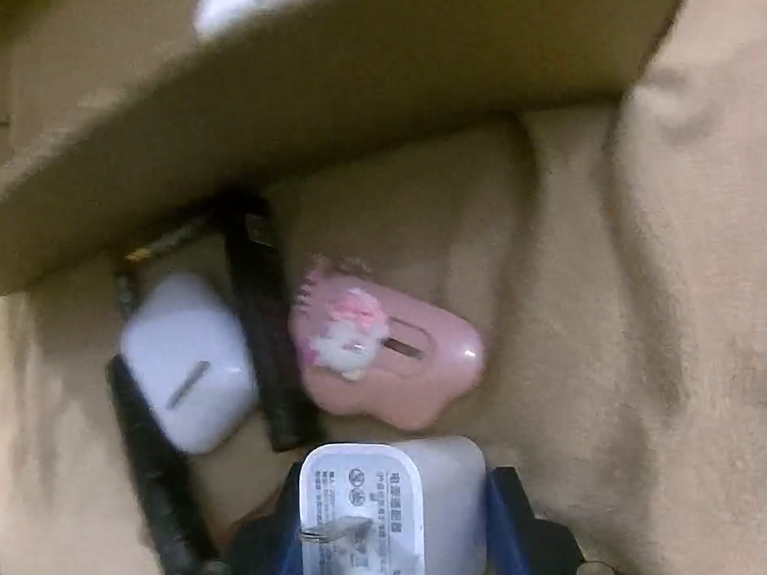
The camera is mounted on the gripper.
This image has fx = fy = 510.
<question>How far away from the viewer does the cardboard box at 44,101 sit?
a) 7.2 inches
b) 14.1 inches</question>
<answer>a) 7.2 inches</answer>
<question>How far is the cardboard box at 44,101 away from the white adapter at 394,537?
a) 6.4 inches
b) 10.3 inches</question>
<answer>b) 10.3 inches</answer>
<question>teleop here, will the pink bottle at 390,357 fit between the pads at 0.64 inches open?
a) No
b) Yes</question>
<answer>a) No</answer>
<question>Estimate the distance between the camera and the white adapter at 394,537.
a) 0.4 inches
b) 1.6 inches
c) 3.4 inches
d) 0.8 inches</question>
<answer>c) 3.4 inches</answer>
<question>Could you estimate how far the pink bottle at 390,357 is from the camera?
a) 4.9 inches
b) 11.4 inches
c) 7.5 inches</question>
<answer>a) 4.9 inches</answer>
